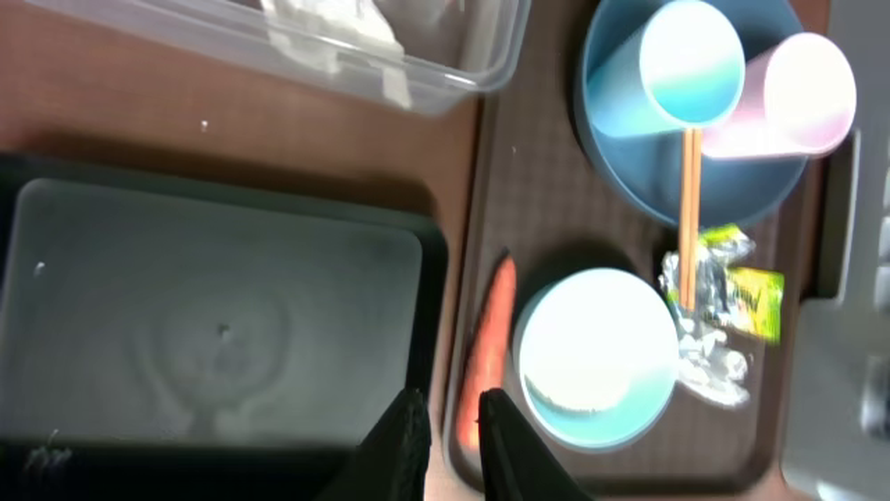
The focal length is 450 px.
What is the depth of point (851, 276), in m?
0.369
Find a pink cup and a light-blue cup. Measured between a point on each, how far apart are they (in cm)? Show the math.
Pink cup: pixel (789, 120), depth: about 30.3 cm
Light-blue cup: pixel (665, 85), depth: about 30.8 cm
Difference across the image: about 8.6 cm
Depth difference = 30.8 - 30.3 = 0.5 cm
Straight-line distance = sqrt(difference across the image^2 + depth difference^2) = sqrt(8.6^2 + 0.5^2) = 8.6 cm
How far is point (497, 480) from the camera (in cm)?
6.7
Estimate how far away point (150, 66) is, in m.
0.283
